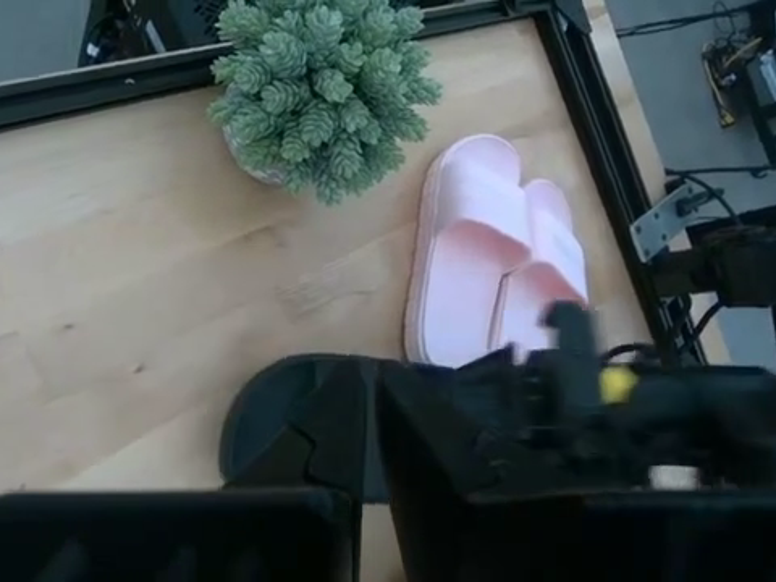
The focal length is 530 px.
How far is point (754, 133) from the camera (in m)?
3.316
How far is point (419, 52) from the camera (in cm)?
33.5
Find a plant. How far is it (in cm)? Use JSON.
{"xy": [325, 83], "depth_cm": 29.5}
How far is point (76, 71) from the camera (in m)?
0.329
